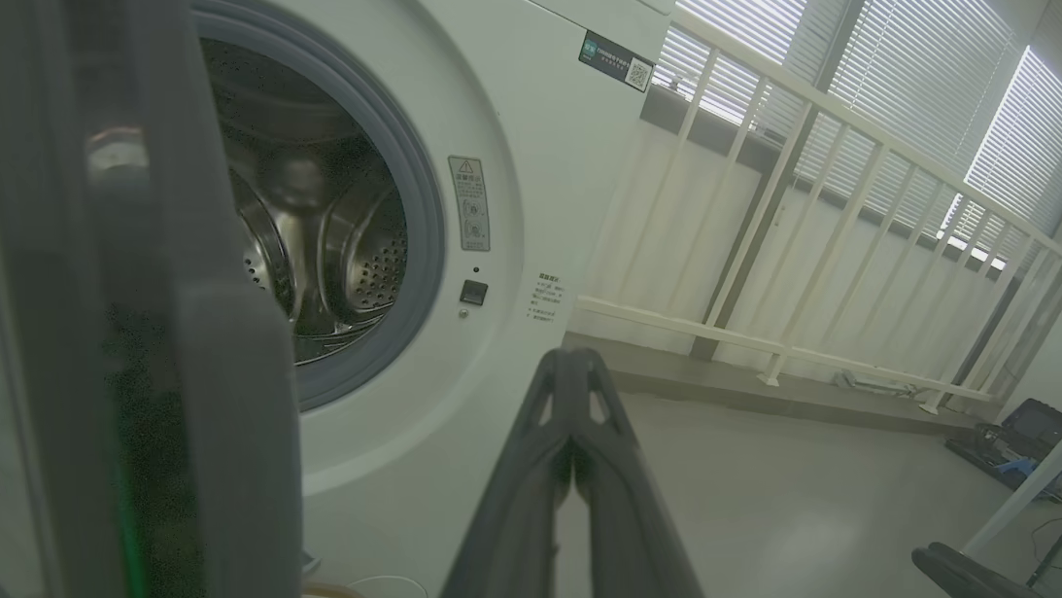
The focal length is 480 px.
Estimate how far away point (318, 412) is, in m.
0.44
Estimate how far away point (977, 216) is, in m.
1.95
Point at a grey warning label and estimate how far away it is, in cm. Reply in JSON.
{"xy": [465, 165], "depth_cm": 40.8}
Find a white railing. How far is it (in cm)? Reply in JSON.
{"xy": [945, 323], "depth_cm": 213.3}
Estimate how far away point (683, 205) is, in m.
1.55
